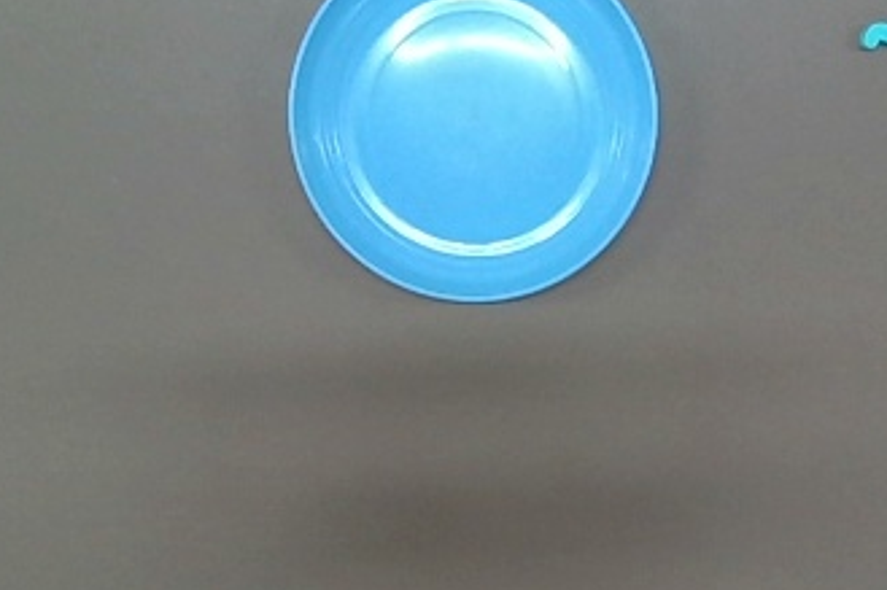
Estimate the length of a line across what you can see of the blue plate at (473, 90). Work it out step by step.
Actual size ≈ 19.8 cm
Opposite edges: (289, 114), (656, 114)
Size in the image = 656 - 289 = 367 px
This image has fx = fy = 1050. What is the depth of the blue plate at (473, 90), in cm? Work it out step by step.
Distance = focal length × actual size / size in the image = 1050 × 19.8 / 367 = 56.6 cm
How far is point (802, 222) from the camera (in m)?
0.601
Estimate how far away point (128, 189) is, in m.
0.588
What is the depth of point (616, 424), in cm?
62.4
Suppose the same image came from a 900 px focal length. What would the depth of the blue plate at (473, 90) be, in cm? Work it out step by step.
Distance = focal length × actual size / size in the image = 900 × 19.8 / 367 = 48.6 cm
